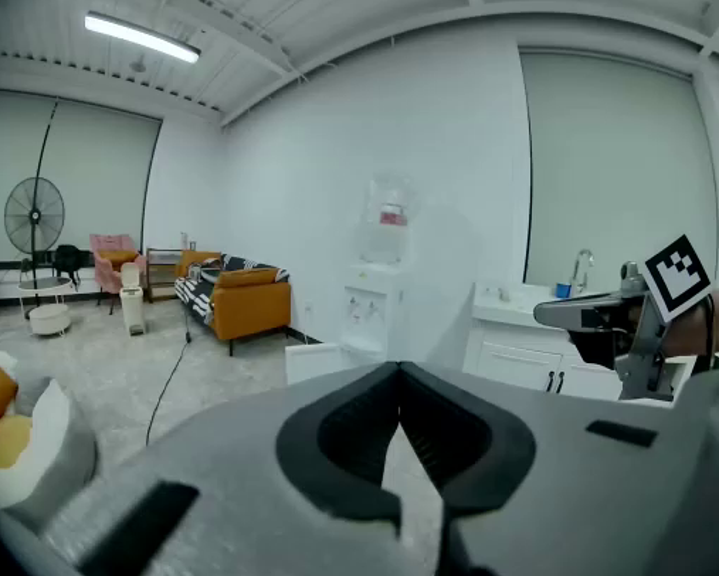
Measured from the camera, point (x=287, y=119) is 1.91m away.
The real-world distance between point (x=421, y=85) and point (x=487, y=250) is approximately 1.27m.
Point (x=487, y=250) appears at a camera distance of 1.04m.
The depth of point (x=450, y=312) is 1.21m.
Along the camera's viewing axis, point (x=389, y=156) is 1.30m out.
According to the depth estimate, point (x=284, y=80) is 1.71m from the camera.
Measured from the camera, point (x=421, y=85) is 1.07m away.
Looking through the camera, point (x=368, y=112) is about 1.35m away.
